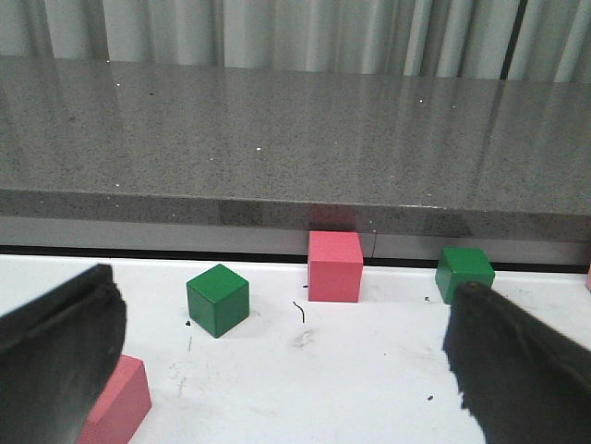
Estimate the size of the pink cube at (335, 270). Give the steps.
True size ~ 8.0 cm
Endpoints: (335, 232), (335, 301)
Apparent size = 301 - 232 = 69 px
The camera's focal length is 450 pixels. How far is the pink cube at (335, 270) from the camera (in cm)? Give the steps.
Distance from the camera = focal length * true size / apparent size = 450 * 8.0 / 69 = 52.2 cm
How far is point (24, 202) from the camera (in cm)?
55.3
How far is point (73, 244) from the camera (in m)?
0.59
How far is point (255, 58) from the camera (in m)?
1.10
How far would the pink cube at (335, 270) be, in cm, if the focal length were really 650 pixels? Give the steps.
Distance from the camera = focal length * true size / apparent size = 650 * 8.0 / 69 = 75.4 cm
